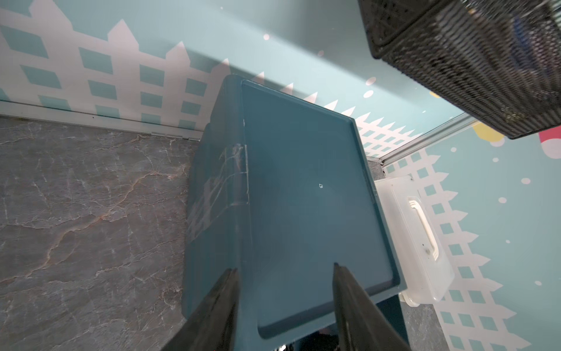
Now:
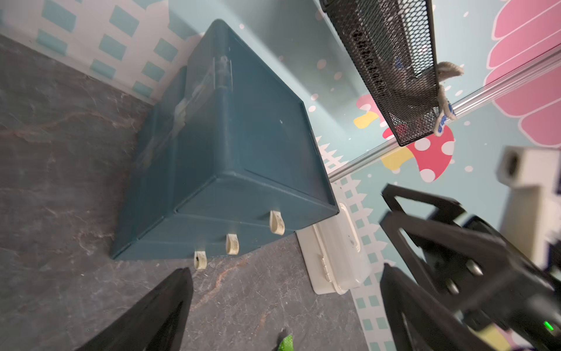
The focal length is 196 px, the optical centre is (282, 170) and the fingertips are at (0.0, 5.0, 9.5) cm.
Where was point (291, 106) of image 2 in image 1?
[338, 132]
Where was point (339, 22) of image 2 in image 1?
[403, 60]
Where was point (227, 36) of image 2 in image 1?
[242, 99]
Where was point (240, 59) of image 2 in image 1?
[262, 118]
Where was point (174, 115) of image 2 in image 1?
[204, 197]
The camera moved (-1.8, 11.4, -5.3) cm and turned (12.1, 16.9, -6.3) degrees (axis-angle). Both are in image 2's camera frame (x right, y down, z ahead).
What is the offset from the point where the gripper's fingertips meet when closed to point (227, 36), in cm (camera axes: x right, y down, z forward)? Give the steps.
Match in image 1: (242, 99)
Lens distortion: small
Without the rotation = (242, 99) rotated by (-12.1, -16.9, 6.3) degrees = (187, 131)
Parallax in y = 131 − 36 = 95 px
Pixels from centre = 131 − 170 = -39 px
Depth = (focal length × move down − pixels from centre × move ahead) ÷ parallax = (196 × 11.4 − (-39) × (-5.3)) ÷ 95 = (2234.4 − 206.7) ÷ 95 = 2027.7 ÷ 95 = 21.3 cm
Right of the camera ≈ -6.0 cm
Down from the camera ≈ -13.6 cm
Offset = (right, down, depth) − fingertips = (-6.0, -13.6, 21.3) − (0.0, 5.0, 9.5) = (-6.0, -18.6, 11.8) cm
Between the fingers? no
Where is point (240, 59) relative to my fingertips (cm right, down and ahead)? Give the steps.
Match in image 1: (262, 118)
Lens distortion: small
Without the rotation = (262, 118) rotated by (-12.1, -16.9, 6.3) degrees = (206, 153)
Parallax in y = 153 − 59 = 94 px
Pixels from centre = 153 − 170 = -17 px
Depth = (focal length × move down − pixels from centre × move ahead) ÷ parallax = (196 × 11.4 − (-17) × (-5.3)) ÷ 94 = (2234.4 − 90.1) ÷ 94 = 2144.3 ÷ 94 = 22.8 cm
Right of the camera ≈ -4.9 cm
Down from the camera ≈ -12.0 cm
Offset = (right, down, depth) − fingertips = (-4.9, -12.0, 22.8) − (0.0, 5.0, 9.5) = (-4.9, -17.0, 13.3) cm
Between the fingers? no
